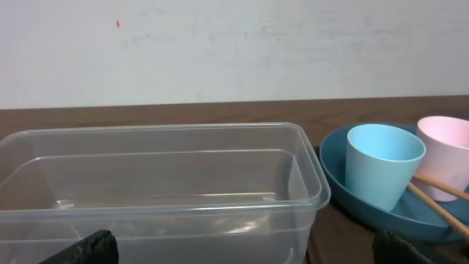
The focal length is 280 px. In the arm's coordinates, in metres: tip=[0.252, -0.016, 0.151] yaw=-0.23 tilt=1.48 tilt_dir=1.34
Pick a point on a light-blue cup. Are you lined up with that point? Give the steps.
Light-blue cup: pixel (386, 150)
Spot straight below the gripper: below the image
Error right in the image: about 0.166 m
Error up in the image: about 0.210 m
Image right, in the arm's axes = (cos(yaw), sin(yaw)) = (cos(-0.23), sin(-0.23)) = (0.974, -0.228)
Image up, in the arm's axes = (-sin(yaw), cos(yaw)) = (0.228, 0.974)
Move = error right * image right + error up * image up = 0.166 * (0.974, -0.228) + 0.210 * (0.228, 0.974) = (0.210, 0.167) m
Goal = tip + move = (0.252, -0.016) + (0.210, 0.167) = (0.462, 0.151) m
Length of the move = sqrt(0.210^2 + 0.167^2) = 0.268 m
Lined up (within 0.02 m)? 0.268 >= 0.02, so no
